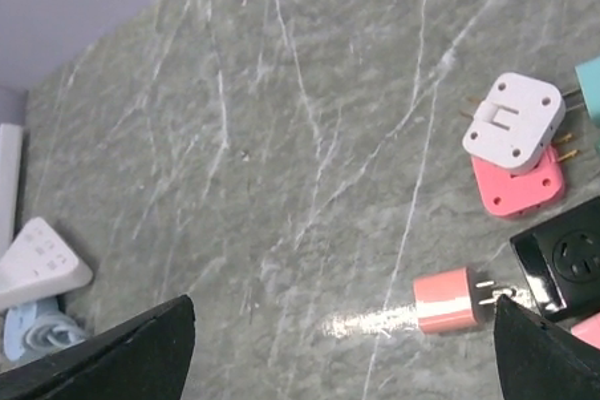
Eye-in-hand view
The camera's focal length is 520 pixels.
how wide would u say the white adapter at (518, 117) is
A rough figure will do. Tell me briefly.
roughly 2 in
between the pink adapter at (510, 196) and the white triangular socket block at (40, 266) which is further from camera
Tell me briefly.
It's the white triangular socket block.
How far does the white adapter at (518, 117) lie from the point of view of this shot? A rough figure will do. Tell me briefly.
The white adapter at (518, 117) sits about 14 in away.
